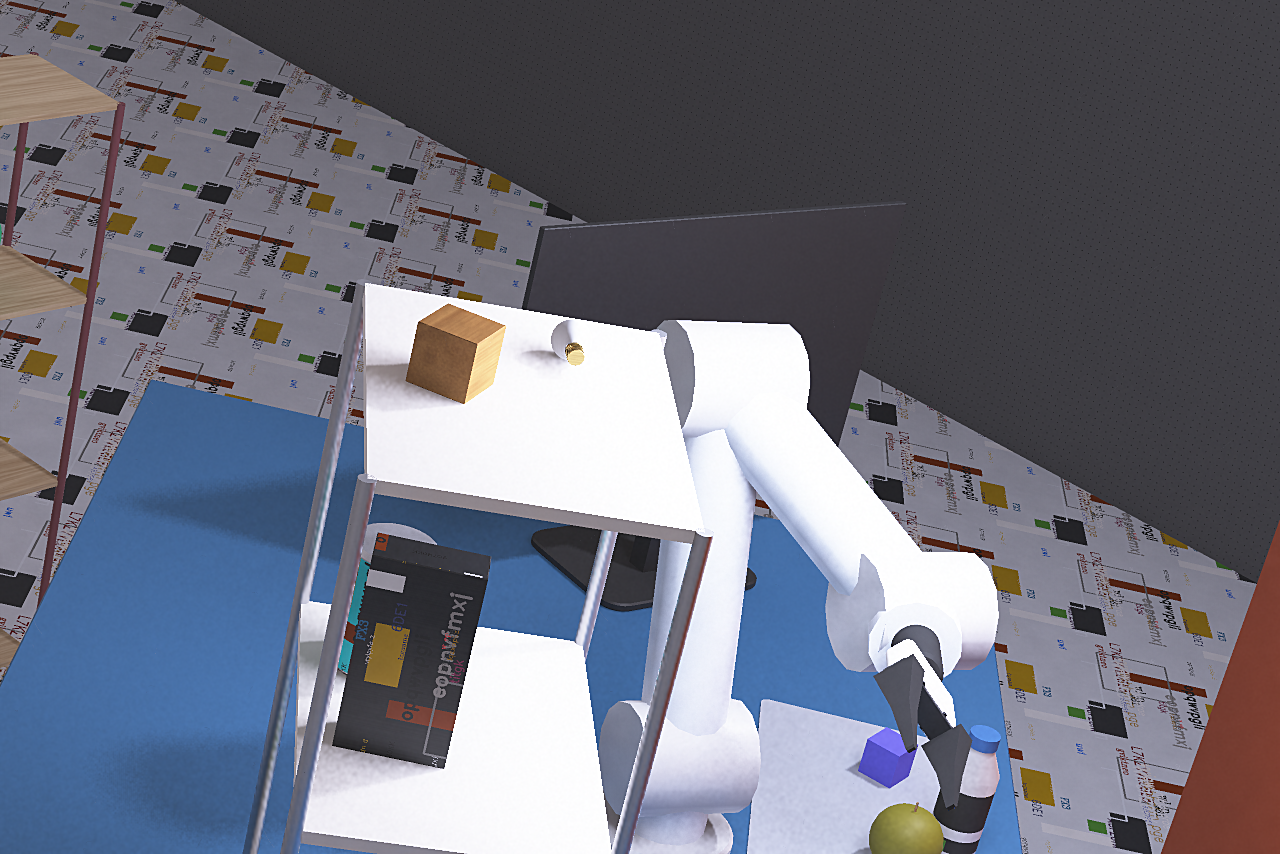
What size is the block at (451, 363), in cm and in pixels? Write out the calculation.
Physical size ≈ 6.5 cm
Edge pixels: (439, 394), (471, 312)
Apparent size = √((471 - 439)² + (394 - 312)²) = 88 px
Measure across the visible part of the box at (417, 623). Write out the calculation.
Physical size ≈ 17.3 cm
Edge pixels: (389, 757), (434, 544)
Apparent size = √((434 - 389)² + (757 - 544)²) = 218 px
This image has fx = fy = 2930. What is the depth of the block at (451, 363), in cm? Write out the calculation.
Depth = focal length · physical size / apparent size = 2930 · 6.5 / 88 = 216.4 cm
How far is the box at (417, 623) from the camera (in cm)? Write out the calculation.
Depth = focal length · physical size / apparent size = 2930 · 17.3 / 218 = 232.5 cm
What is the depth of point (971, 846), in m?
2.83
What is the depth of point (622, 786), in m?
2.68
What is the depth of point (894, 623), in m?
2.53
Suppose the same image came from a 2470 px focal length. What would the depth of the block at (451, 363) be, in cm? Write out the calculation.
Depth = focal length · physical size / apparent size = 2470 · 6.5 / 88 = 182.4 cm
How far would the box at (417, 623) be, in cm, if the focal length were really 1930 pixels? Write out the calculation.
Depth = focal length · physical size / apparent size = 1930 · 17.3 / 218 = 153.2 cm
